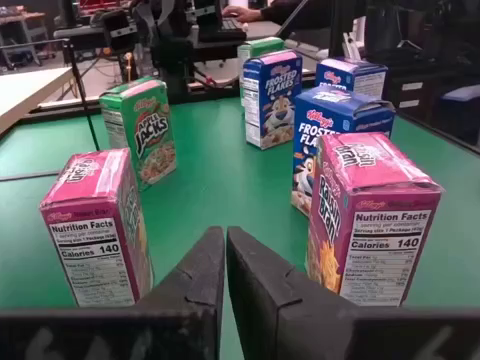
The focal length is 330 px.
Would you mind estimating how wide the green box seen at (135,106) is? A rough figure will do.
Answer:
Probably around 8cm.
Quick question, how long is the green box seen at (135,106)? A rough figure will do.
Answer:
13cm, roughly.
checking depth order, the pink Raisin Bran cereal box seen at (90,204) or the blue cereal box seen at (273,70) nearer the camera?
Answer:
The closer one is the pink Raisin Bran cereal box.
